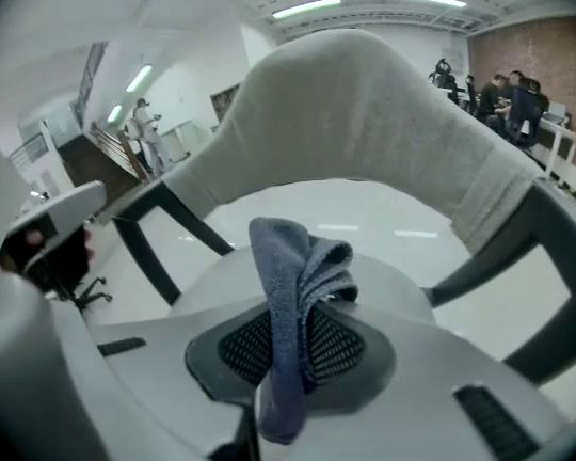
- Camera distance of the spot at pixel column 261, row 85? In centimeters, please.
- 22.8 cm
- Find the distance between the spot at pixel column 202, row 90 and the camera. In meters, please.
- 2.230 m
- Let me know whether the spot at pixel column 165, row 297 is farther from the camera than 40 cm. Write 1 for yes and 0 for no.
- 0
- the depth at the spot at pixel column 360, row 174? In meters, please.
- 0.250 m
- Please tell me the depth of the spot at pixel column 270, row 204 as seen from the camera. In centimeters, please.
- 135.5 cm
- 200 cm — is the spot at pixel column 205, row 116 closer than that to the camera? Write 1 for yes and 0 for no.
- 0
